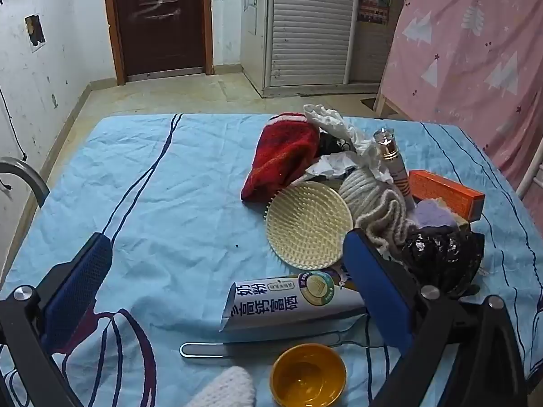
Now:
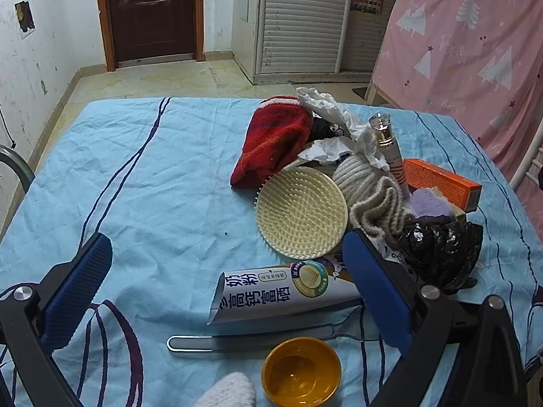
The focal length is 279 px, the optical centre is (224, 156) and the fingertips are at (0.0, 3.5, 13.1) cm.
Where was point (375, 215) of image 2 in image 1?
[380, 227]
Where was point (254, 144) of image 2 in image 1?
[264, 160]
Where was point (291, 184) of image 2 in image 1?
[299, 198]
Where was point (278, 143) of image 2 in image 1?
[287, 158]
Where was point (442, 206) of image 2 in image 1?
[445, 217]
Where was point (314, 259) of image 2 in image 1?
[321, 269]
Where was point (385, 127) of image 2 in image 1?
[389, 141]
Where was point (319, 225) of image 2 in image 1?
[326, 237]
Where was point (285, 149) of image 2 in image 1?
[293, 165]
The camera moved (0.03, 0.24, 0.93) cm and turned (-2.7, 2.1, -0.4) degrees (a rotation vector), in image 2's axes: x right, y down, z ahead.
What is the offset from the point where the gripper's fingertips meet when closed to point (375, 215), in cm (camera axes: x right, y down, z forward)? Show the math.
Match in image 1: (380, 227)
Lens distortion: too large to triangulate
Depth by eye ≈ 15.0 cm
Right of the camera ≈ 9.2 cm
Down from the camera ≈ 3.6 cm
From the fingertips = (right, down, depth) - fingertips = (9.2, 3.6, 15.0) - (0.0, 3.5, 13.1) = (9.2, 0.1, 1.9) cm
Would closing now pinch that exact spot? no
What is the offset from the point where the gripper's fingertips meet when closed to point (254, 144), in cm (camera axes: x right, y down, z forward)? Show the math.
Match in image 1: (264, 160)
Lens distortion: small
Without the rotation = (264, 160) rotated by (2.7, -2.1, 0.4) degrees = (254, 147)
Disparity in y = 147 - 144 = 3 px, too small to triangulate
Depth by eye ≈ 22.0 cm
Right of the camera = (x - centre x) * depth / focal length = (254 - 224) * 22.0 / 279 = 2.4 cm
Down from the camera = (y - centre y) * depth / focal length = (144 - 156) * 22.0 / 279 = -0.9 cm
From the fingertips = (right, down, depth) - fingertips = (2.4, -0.9, 22.0) - (0.0, 3.5, 13.1) = (2.4, -4.4, 8.9) cm
Would closing now pinch that exact spot? no
